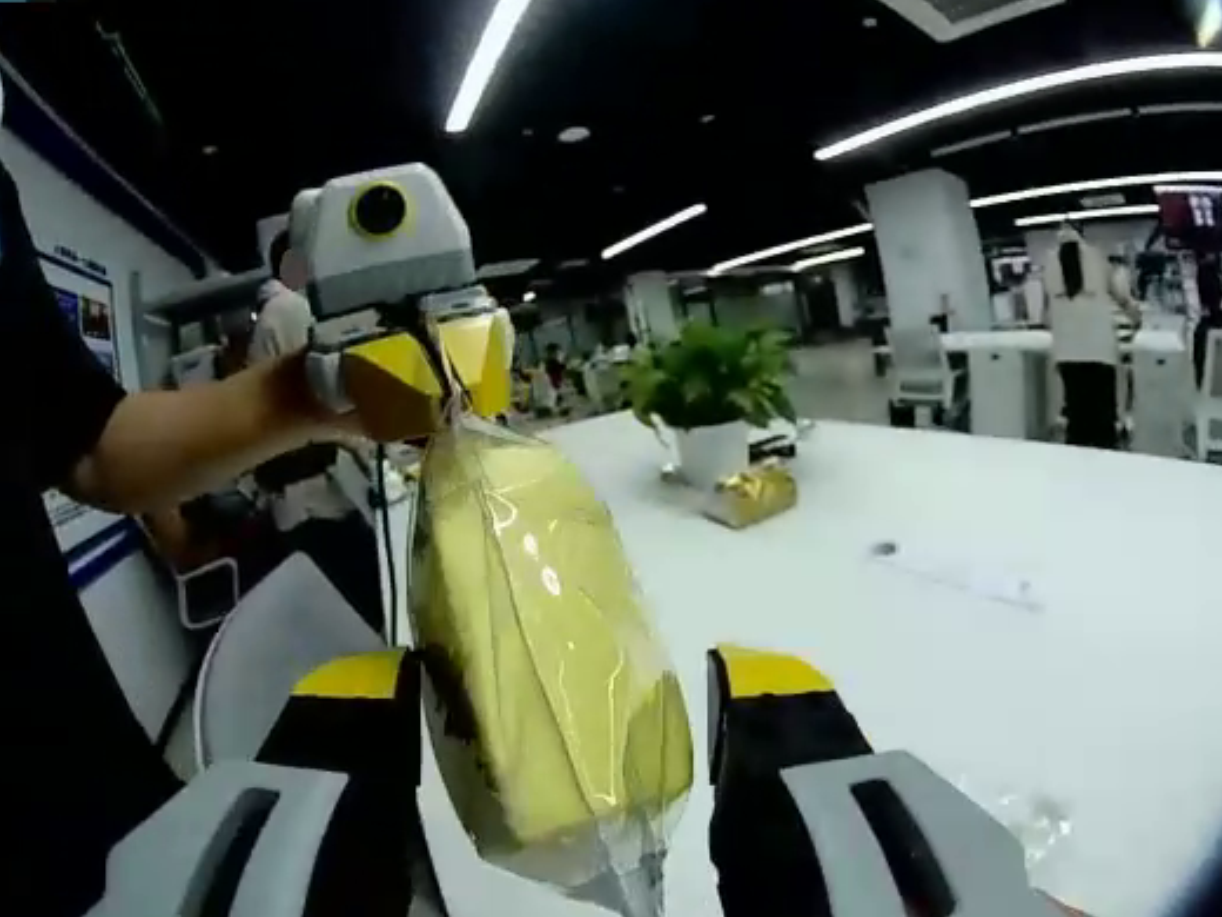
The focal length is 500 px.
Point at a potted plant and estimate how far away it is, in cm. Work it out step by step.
Pixel: (710, 384)
Endpoints: (686, 328), (746, 443)
Apparent size = sqrt((746 - 686)**2 + (443 - 328)**2) = 130 px
Actual size ~ 24.5 cm
Depth = focal length * actual size / apparent size = 500 * 24.5 / 130 = 94.2 cm
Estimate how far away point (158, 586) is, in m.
1.655
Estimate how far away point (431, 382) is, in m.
0.116
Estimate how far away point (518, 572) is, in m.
0.086
